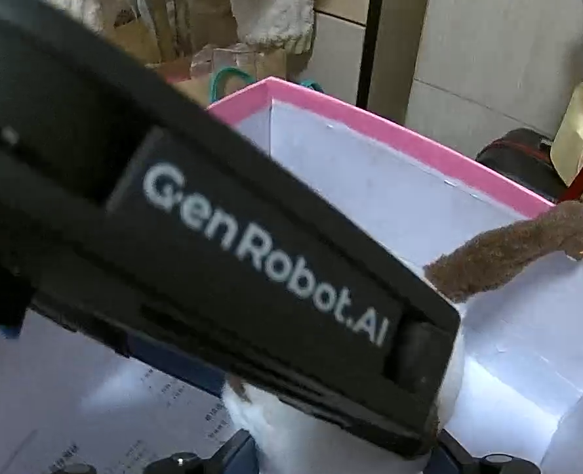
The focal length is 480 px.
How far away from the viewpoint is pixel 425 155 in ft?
0.641

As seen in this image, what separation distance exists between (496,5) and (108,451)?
80.8 cm

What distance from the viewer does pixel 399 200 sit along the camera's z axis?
21.8cm

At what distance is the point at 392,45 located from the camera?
3.189 feet

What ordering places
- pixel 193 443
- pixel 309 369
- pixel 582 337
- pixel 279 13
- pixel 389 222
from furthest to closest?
1. pixel 279 13
2. pixel 389 222
3. pixel 193 443
4. pixel 582 337
5. pixel 309 369

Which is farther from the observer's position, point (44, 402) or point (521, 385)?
point (521, 385)

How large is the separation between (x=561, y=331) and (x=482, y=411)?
6.0 centimetres

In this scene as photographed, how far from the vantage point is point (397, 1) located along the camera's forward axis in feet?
3.001

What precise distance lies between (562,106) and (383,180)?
67.2cm

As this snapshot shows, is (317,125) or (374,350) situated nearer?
(374,350)

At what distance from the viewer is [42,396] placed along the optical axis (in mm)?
193

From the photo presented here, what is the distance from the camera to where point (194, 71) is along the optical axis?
39.58 inches

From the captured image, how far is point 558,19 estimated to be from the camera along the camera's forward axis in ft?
2.094

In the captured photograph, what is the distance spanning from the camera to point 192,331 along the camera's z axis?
0.047m

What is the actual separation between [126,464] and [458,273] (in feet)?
0.556

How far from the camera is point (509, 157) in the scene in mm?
664

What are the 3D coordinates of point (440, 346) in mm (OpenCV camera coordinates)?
(19, 14, 60)

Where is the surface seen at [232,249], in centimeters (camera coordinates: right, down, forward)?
(-0.6, 0.1, 4.6)

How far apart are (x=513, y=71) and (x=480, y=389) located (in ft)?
2.267

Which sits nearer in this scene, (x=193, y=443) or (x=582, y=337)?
(x=582, y=337)

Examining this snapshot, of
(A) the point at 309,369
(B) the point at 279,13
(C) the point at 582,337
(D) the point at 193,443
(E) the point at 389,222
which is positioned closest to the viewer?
(A) the point at 309,369

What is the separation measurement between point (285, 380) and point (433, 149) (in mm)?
158

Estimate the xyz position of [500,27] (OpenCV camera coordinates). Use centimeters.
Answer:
(33.1, -36.5, 71.3)
